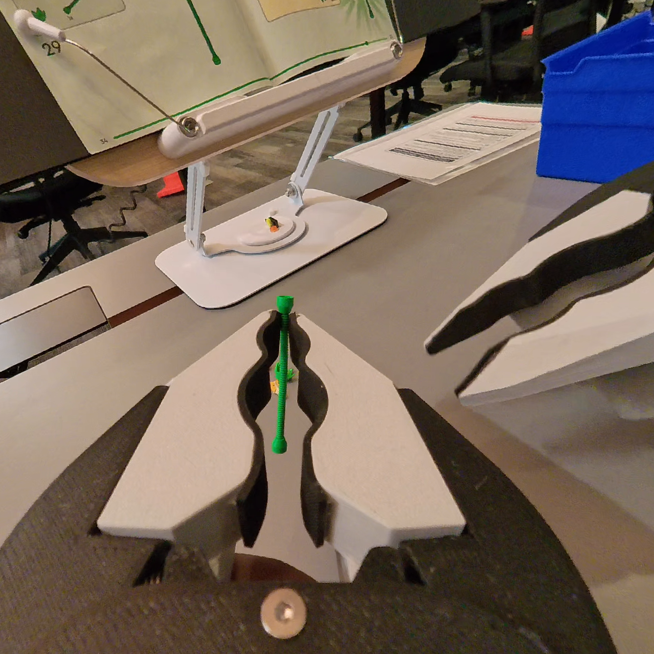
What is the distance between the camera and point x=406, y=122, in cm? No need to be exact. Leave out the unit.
294
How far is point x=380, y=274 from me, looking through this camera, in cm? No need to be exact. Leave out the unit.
34
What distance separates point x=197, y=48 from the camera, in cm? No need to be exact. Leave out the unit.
24
